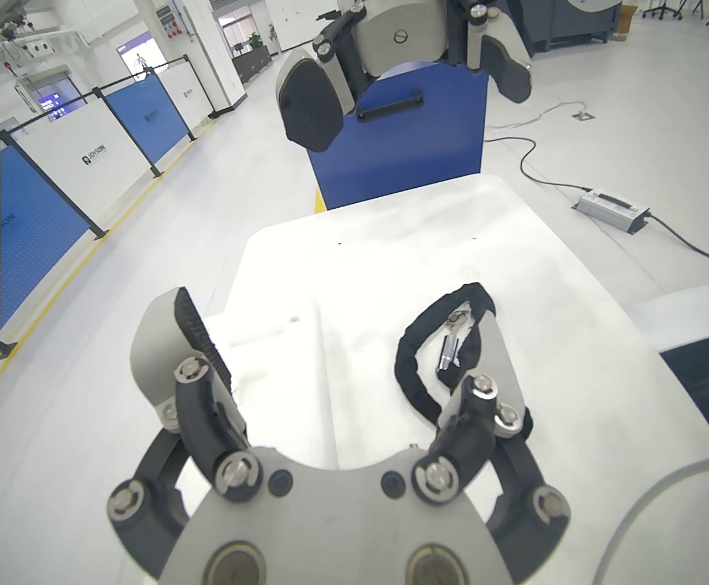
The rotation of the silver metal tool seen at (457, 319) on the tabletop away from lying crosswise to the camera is 61 deg.
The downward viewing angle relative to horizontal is 46 deg.
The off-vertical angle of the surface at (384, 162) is 2 deg.
